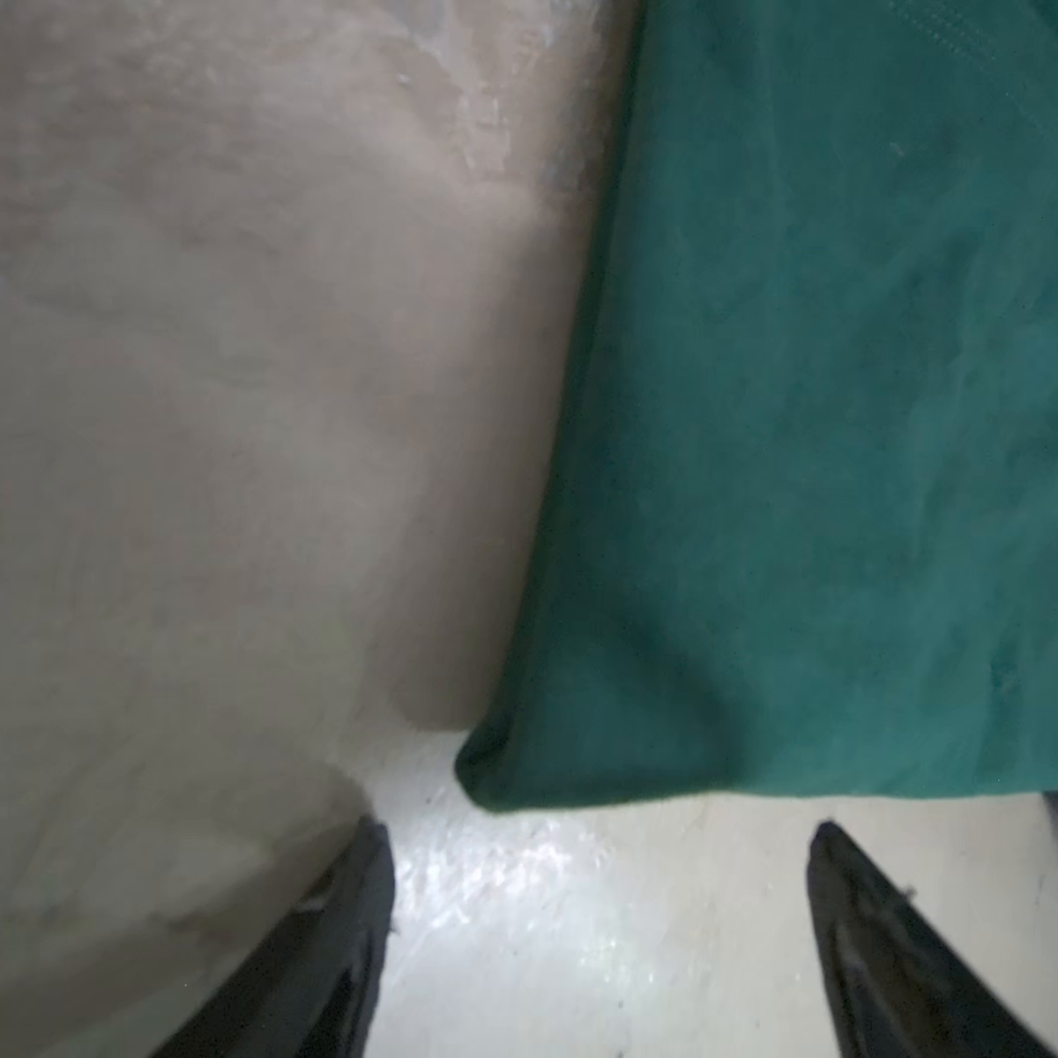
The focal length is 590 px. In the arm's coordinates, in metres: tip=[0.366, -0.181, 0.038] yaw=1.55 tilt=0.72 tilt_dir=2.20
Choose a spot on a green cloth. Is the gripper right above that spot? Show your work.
Green cloth: at (893, 255)
Going straight down, the gripper lands at: (526, 792)
Gap right in the image ≈ 0.076 m
Gap up in the image ≈ 0.101 m
Image right, in the arm's axes = (cos(yaw), sin(yaw)) = (cos(1.55), sin(1.55)) = (0.021, 1.000)
Image up, in the arm's axes = (-sin(yaw), cos(yaw)) = (-1.000, 0.021)
Move = gap right × image right + gap up × image up = 0.076 × (0.021, 1.000) + 0.101 × (-1.000, 0.021) = (-0.099, 0.078) m
New position = tip + move = (0.366, -0.181) + (-0.099, 0.078) = (0.267, -0.103) m
Length of the move = √((-0.099)² + 0.078²) = 0.126 m
Lined up (within 0.02 m)? 0.126 ≥ 0.02, so no
